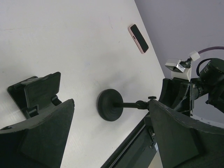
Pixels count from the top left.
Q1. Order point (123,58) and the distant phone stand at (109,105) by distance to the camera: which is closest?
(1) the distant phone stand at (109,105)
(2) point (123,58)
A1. 1

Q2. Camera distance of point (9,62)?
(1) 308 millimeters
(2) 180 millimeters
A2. 1

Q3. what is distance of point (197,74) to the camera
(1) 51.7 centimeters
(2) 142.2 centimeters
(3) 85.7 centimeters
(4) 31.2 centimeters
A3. 1

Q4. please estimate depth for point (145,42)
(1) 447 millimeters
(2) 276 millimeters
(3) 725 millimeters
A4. 3

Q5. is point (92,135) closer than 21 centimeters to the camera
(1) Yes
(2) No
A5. 2

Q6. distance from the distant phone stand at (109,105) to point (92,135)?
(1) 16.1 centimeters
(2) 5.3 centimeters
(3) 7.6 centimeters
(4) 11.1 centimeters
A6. 4

